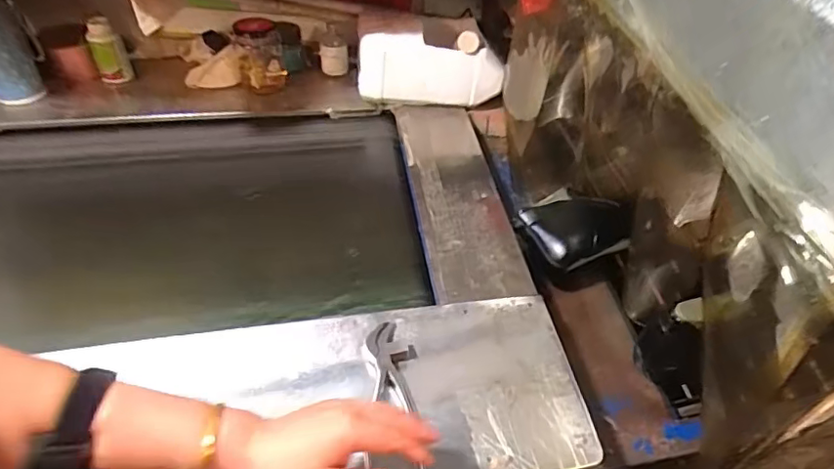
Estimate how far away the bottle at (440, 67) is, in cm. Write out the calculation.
Edge pixels: (358, 64), (504, 74)
Real size ~ 27.0 cm
Apparent size = sqrt((504 - 358)**2 + (74 - 64)**2) = 146 px
Focal length ~ 560 px
Distance from the camera = focal length * real size / apparent size = 560 * 27.0 / 146 = 103.6 cm
